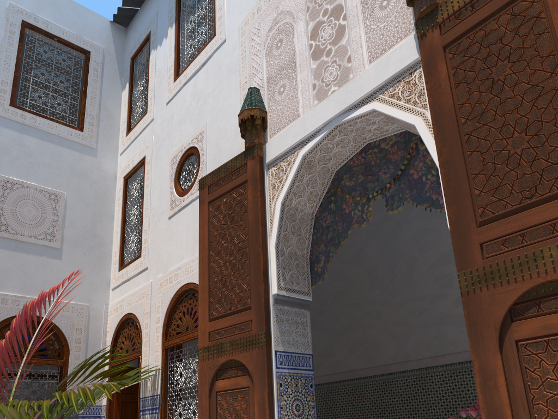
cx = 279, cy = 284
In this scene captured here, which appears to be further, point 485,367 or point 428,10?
point 428,10

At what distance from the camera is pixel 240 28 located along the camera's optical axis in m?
3.32

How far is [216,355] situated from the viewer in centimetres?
271

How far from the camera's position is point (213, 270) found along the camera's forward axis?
2.88m

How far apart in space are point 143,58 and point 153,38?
27 cm

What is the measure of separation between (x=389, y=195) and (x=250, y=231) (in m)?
0.79

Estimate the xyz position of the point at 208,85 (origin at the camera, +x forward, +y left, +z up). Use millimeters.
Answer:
(3560, 522, 1487)

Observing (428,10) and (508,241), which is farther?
(428,10)

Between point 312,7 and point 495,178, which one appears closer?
point 495,178

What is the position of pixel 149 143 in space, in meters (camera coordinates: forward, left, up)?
(4.25, 1.16, 1.26)

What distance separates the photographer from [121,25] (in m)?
5.33

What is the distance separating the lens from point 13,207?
402cm

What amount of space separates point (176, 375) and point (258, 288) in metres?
1.09

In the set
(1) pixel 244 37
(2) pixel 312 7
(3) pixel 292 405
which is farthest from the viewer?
(1) pixel 244 37

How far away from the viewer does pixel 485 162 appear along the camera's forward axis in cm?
169

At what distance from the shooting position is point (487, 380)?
1.55 m

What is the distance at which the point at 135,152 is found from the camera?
14.7ft

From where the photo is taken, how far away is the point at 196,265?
325 centimetres

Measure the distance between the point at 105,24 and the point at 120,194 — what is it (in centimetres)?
205

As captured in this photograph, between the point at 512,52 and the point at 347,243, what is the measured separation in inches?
147

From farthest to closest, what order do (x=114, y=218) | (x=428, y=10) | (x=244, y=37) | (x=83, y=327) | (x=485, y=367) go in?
(x=114, y=218)
(x=83, y=327)
(x=244, y=37)
(x=428, y=10)
(x=485, y=367)

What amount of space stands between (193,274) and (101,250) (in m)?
1.62

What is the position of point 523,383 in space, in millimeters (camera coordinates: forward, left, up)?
(1479, -757, -306)
